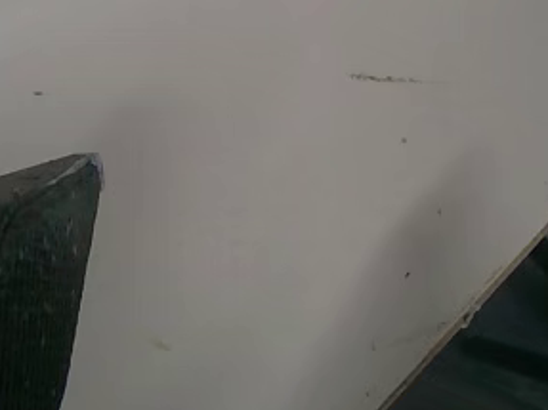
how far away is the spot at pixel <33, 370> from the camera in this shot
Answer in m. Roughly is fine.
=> 0.08 m.
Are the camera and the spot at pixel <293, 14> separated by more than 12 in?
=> No.
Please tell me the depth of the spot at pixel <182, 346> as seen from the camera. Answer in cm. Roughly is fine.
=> 12 cm.
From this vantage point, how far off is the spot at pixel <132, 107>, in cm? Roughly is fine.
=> 13 cm.
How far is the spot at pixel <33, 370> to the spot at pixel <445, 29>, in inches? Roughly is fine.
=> 4 in.
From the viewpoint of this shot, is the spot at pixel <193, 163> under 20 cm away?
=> Yes.
